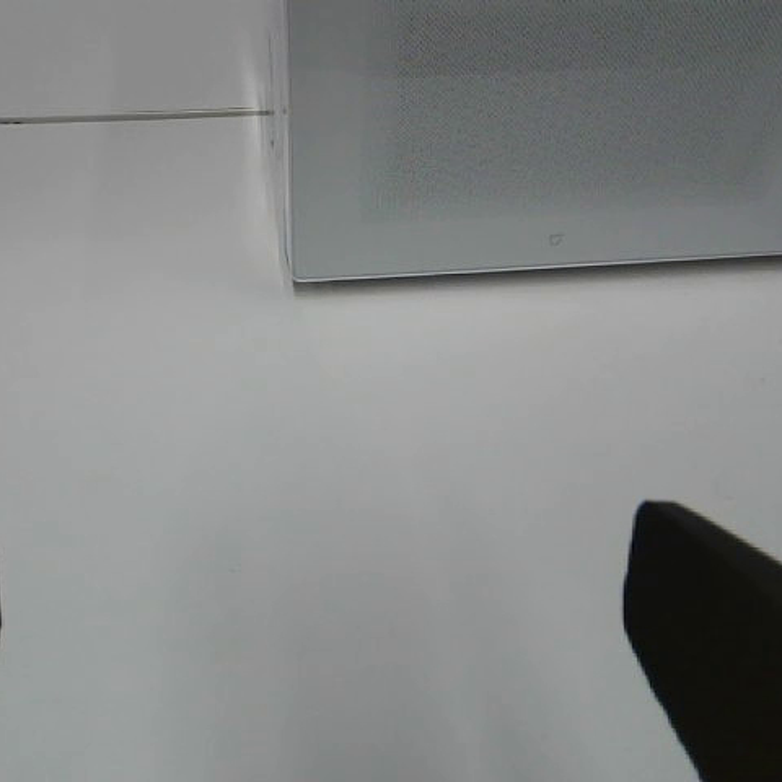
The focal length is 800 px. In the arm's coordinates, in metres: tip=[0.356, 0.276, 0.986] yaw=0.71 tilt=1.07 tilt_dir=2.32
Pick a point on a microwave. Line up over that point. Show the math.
Microwave: at (564, 132)
Going straight down, the gripper lands: below the image
Error right in the image ≈ 0.117 m
Error up in the image ≈ 0.287 m
Image right, in the arm's axes = (cos(yaw), sin(yaw)) = (cos(0.71), sin(0.71)) = (0.758, 0.652)
Image up, in the arm's axes = (-sin(yaw), cos(yaw)) = (-0.652, 0.758)
Move = error right * image right + error up * image up = 0.117 * (0.758, 0.652) + 0.287 * (-0.652, 0.758) = (-0.098, 0.294) m
Goal = tip + move = (0.356, 0.276) + (-0.098, 0.294) = (0.258, 0.570) m
Distance to move = sqrt((-0.098)^2 + 0.294^2) = 0.310 m
Already lined up (within 0.02 m)? 0.310 >= 0.02, so no
